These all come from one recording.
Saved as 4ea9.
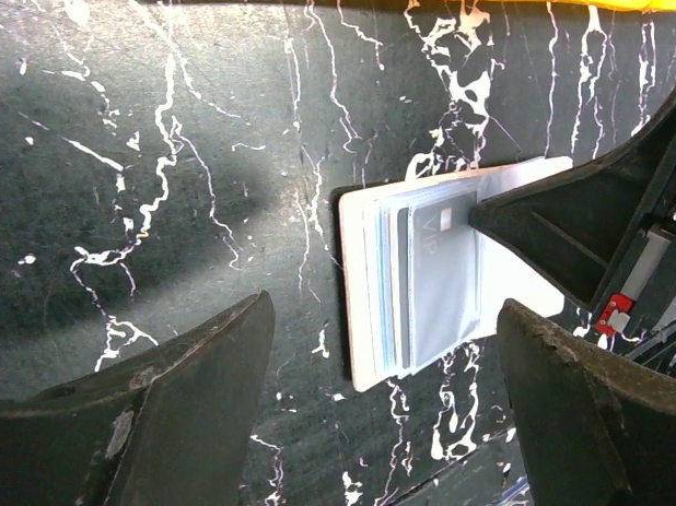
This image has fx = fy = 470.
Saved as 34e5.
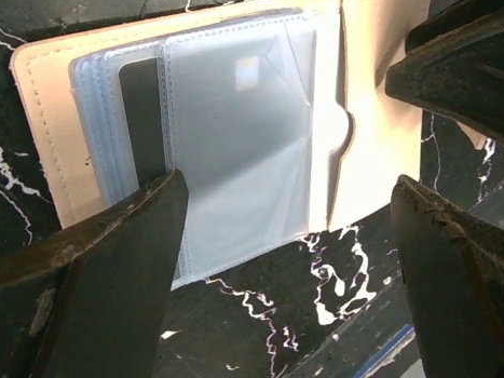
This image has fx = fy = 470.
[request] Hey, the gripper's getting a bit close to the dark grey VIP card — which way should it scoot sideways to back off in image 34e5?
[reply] Right
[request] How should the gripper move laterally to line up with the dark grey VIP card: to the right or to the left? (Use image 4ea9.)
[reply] Right
